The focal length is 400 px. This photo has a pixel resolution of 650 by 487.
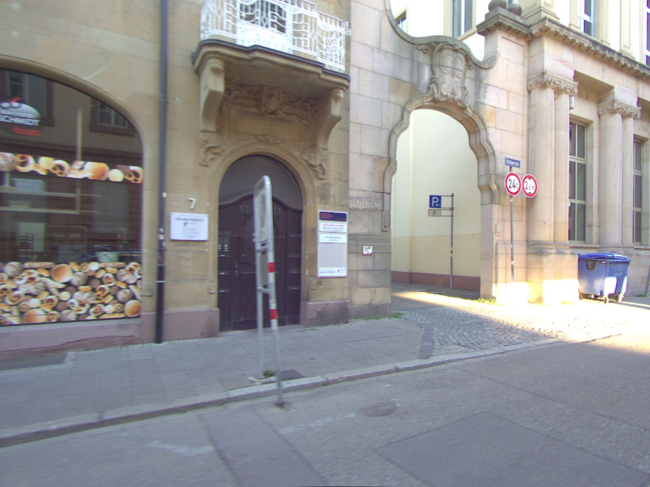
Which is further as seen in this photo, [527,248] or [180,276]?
[527,248]

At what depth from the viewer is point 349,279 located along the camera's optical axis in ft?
26.5

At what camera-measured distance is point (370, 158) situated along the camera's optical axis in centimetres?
849

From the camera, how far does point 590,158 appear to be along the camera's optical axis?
12.5 metres

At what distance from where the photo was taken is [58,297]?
578 cm

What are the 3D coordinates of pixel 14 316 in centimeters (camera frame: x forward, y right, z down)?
(552, -410, 93)

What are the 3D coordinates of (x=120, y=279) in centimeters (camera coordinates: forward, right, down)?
(612, -303, 51)

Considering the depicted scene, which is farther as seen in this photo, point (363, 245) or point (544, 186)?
point (544, 186)

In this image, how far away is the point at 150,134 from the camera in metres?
6.18

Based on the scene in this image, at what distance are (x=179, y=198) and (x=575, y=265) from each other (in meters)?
10.9

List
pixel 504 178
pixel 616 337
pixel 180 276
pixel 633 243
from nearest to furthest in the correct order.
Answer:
pixel 180 276 → pixel 616 337 → pixel 504 178 → pixel 633 243

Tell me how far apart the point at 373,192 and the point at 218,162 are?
11.1 feet

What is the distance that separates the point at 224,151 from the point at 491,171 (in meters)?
7.01

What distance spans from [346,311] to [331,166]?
2748 mm

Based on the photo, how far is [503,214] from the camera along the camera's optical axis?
34.4 ft

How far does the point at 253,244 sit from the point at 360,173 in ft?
13.5

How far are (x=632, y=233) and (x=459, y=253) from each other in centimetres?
736

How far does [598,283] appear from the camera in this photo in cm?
1083

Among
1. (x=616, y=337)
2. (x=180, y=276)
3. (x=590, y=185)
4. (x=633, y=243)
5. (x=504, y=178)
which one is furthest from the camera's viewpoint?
(x=633, y=243)

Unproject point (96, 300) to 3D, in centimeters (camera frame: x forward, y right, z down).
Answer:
(596, -329, 80)

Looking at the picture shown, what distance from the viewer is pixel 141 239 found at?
6.09m

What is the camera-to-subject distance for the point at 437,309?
9.01 metres
